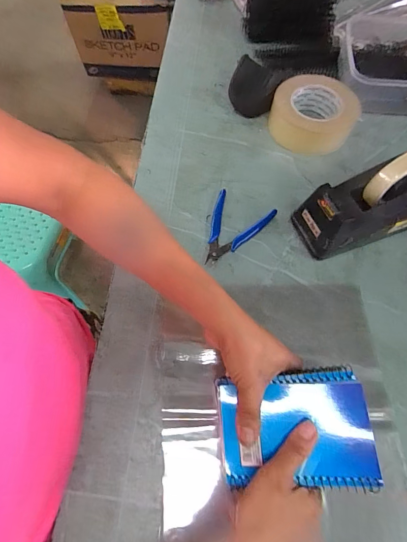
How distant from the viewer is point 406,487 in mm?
367

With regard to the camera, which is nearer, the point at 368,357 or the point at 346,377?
the point at 346,377

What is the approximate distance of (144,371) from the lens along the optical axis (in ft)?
1.293

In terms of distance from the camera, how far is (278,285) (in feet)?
1.445

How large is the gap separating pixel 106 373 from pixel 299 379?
21.6cm

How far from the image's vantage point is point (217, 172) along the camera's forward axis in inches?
19.78

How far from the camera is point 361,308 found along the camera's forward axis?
17.16 inches

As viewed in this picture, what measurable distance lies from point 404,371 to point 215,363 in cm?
22.4

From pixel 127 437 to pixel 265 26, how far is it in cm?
76.7

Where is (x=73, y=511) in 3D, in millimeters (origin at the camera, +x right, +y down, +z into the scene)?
(-132, 240, 339)

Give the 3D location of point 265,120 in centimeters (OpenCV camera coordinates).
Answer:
(10.7, -26.3, 54.6)

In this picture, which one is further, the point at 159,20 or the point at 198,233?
the point at 159,20

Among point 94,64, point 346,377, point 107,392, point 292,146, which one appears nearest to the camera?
point 346,377

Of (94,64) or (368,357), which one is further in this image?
(94,64)

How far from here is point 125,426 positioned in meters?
0.371

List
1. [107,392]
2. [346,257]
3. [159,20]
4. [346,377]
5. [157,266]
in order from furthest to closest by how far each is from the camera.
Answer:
[159,20] → [346,257] → [107,392] → [346,377] → [157,266]

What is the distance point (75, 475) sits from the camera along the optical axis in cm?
35.1

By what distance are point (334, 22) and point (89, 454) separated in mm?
844

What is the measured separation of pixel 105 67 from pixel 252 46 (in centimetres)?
127.2

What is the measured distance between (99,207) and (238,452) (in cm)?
25.7

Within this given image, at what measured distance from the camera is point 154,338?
16.02 inches

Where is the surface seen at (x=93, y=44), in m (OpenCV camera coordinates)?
(-0.536, -1.108, 1.443)

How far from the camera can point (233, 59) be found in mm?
592
